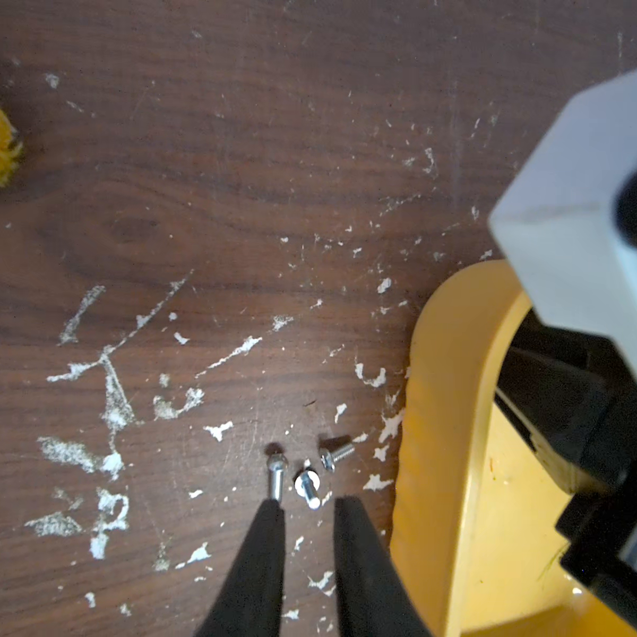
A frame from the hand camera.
1. For the longer screw near (277, 461), what's the left/right correction for the gripper? Use a full sentence.
The lateral offset of the longer screw near (277, 461) from the gripper fingertips is 1.2 centimeters left.
2. Compute the distance along the gripper's forward axis from the finger tips to the longer screw near (277, 461). Use a full sentence.
Moving straight along its axis, the tool tip reaches the level of the longer screw near (277, 461) after 5.4 centimeters.
